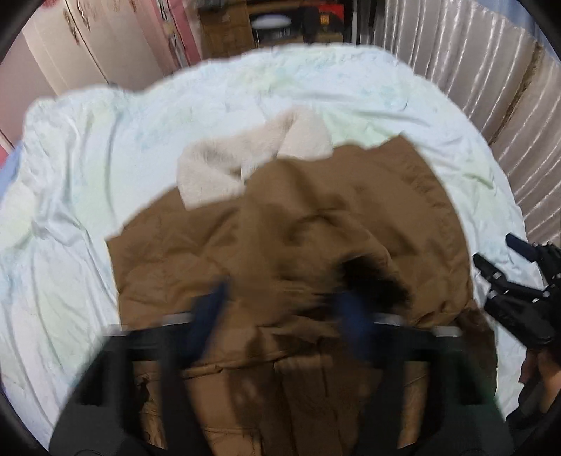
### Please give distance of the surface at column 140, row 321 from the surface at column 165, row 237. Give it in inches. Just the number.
4.9

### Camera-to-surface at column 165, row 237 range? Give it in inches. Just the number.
10.5

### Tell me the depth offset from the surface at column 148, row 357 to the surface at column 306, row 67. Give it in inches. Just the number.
14.7

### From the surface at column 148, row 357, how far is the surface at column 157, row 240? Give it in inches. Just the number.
9.7

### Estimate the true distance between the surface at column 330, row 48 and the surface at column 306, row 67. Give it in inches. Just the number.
6.6

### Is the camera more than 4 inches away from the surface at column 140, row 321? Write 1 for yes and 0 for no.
1

